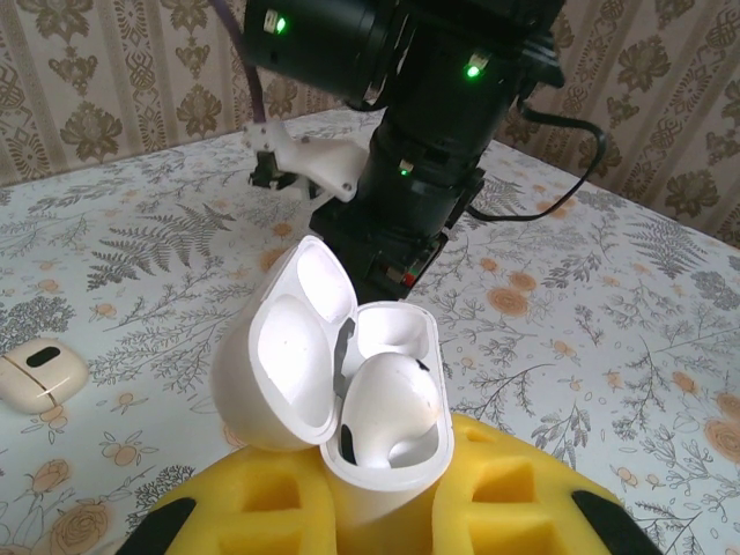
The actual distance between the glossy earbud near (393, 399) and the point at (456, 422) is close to 0.020 m.
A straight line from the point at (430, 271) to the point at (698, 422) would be 0.256 m long.
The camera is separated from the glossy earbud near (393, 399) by 0.066 m.
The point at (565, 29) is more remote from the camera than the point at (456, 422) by 0.591 m.
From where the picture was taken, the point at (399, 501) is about 0.064 m away.
